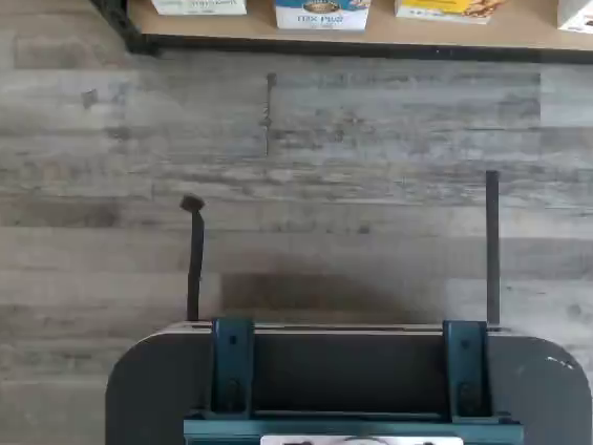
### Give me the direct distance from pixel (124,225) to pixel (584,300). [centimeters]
72.2 cm

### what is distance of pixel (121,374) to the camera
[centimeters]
66.3 cm

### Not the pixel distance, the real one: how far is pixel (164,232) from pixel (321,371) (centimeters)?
43.6 cm

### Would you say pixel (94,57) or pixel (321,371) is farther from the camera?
pixel (94,57)

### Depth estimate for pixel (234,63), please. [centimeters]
100.2 cm

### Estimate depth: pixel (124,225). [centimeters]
99.9 cm

